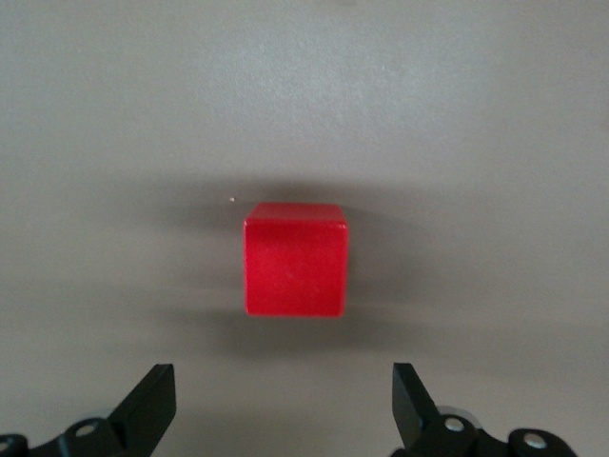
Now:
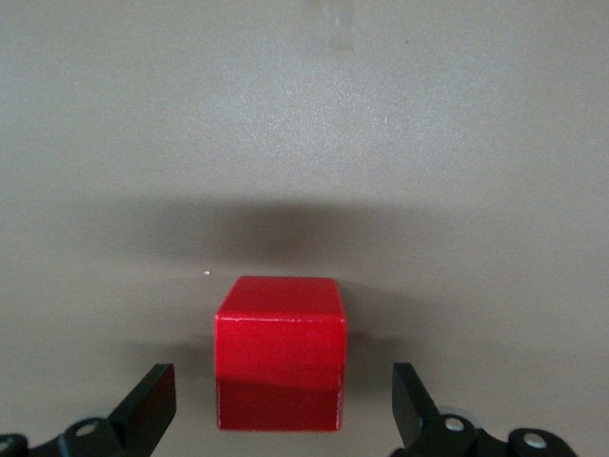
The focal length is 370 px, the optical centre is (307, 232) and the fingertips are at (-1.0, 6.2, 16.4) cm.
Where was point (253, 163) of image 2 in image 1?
[271, 105]
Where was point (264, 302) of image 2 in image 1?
[281, 213]
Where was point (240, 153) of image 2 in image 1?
[260, 97]
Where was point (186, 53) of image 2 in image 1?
[212, 8]
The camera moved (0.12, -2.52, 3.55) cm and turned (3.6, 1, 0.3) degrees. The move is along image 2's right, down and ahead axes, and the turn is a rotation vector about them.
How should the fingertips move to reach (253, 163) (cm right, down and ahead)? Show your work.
Match in image 1: (271, 105)
Lens distortion: small
Corrected for the turn = (271, 105) rotated by (-3.6, -1, -0.3) degrees = (265, 130)
Shift in y = 130 - 163 = -33 px
Pixels from centre = 130 - 232 = -102 px
Depth = (focal length * move down - pixels from centre * move ahead) / shift = (370 * (-2.52) - (-102) * 3.55) / (-33) = (-932.4 - (-362.1)) / (-33) = -570.3 / (-33) = 17.3 cm
Right of the camera = (x - centre x) * depth / focal length = (253 - 307) * 17.3 / 370 = -2.5 cm
Down from the camera = (y - centre y) * depth / focal length = (163 - 232) * 17.3 / 370 = -3.2 cm
From the fingertips = (right, down, depth) - fingertips = (-2.5, -3.2, 17.3) - (-1.0, 6.2, 16.4) = (-1.5, -9.4, 0.9) cm
Between the fingers? no
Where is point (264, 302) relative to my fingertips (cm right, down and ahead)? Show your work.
Match in image 1: (281, 213)
Lens distortion: small
Corrected for the turn = (281, 213) rotated by (-3.6, -1, -0.3) degrees = (274, 236)
Shift in y = 236 - 302 = -66 px
Pixels from centre = 236 - 232 = 4 px
Depth = (focal length * move down - pixels from centre * move ahead) / shift = (370 * (-2.52) - 4 * 3.55) / (-66) = (-932.4 - 14.2) / (-66) = -946.6 / (-66) = 14.3 cm
Right of the camera = (x - centre x) * depth / focal length = (264 - 307) * 14.3 / 370 = -1.7 cm
Down from the camera = (y - centre y) * depth / focal length = (302 - 232) * 14.3 / 370 = 2.7 cm
From the fingertips = (right, down, depth) - fingertips = (-1.7, 2.7, 14.3) - (-1.0, 6.2, 16.4) = (-0.7, -3.5, -2.1) cm
Between the fingers? no
